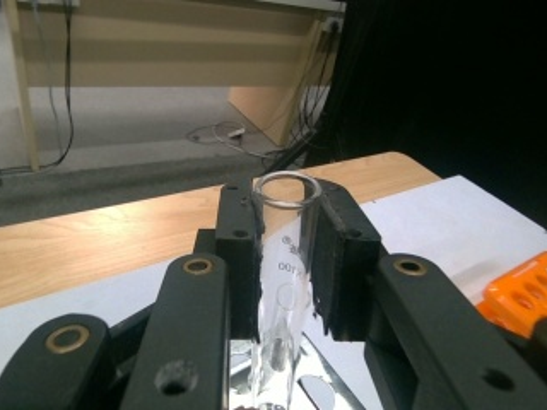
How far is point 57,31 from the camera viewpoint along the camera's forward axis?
44.17 inches

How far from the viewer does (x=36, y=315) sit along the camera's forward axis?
22.8cm

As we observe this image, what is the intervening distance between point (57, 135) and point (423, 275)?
182.7 centimetres

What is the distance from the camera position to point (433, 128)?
1.235 m

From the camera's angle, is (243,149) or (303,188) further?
(243,149)

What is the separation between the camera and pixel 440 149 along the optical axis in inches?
48.23

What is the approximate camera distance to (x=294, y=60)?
5.578ft

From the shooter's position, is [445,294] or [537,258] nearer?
[445,294]

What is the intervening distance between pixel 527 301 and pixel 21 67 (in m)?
1.414

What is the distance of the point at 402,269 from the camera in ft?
0.247

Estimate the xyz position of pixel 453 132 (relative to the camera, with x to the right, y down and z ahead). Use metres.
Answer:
(0.547, -0.222, 1.177)

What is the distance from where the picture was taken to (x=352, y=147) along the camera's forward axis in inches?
59.47

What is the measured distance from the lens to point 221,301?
0.063m

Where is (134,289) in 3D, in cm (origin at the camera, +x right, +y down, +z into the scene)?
(-10.1, 6.2, 26.2)

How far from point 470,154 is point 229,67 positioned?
97.5cm

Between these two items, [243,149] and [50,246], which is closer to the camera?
[50,246]

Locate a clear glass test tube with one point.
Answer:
(282, 282)

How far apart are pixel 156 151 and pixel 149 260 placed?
57.33 inches
